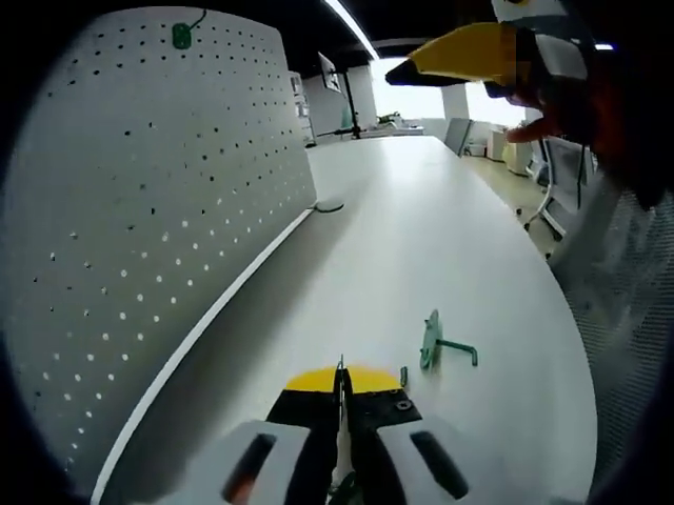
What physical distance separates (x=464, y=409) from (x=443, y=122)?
222.16 inches

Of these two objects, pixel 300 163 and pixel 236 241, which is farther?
pixel 300 163

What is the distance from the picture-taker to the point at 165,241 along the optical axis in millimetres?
153

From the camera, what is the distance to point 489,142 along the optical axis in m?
3.618

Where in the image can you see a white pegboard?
(146,210)

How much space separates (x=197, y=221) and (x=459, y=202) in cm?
38.8

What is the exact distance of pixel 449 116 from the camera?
3.920m

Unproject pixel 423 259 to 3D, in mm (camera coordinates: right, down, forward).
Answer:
(92, -2, 231)

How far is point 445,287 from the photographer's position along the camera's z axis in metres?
0.190

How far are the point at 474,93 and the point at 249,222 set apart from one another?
597.5 cm

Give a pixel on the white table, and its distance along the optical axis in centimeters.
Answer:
[421, 243], 25.6 centimeters

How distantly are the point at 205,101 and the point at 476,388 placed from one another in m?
0.348

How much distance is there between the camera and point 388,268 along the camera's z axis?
230 millimetres

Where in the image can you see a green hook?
(181, 35)

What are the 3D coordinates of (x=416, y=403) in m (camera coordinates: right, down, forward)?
(0.048, 0.089, 0.114)

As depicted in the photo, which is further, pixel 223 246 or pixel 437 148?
pixel 437 148

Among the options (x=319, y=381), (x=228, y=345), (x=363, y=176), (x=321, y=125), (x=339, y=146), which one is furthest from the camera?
(x=321, y=125)

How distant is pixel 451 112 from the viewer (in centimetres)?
385.3

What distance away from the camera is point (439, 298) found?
18.3cm

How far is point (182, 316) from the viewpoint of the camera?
0.172 meters
